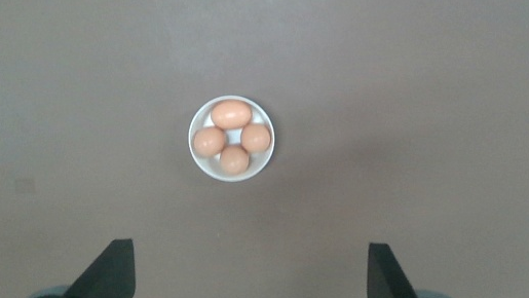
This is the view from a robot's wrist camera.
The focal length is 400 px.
How wide does the hand have to open to take the egg near column 231, row 114? Tell me briefly. Maybe 5.6 centimetres.
Give your best guess for how wide the white bowl near column 259, row 160 is. Tell me briefly. 12.2 centimetres
How far does the egg near column 231, row 114 lie from the point of view of this shot? Tell me briefly. Close to 55.1 centimetres.
Estimate the distance that separates the white bowl near column 259, row 160 and the egg near column 231, row 114. Answer in a sentence. It comes to 7.7 centimetres.
I'd like the distance from the camera to the white bowl near column 259, row 160. Tell me briefly. 56.5 centimetres.
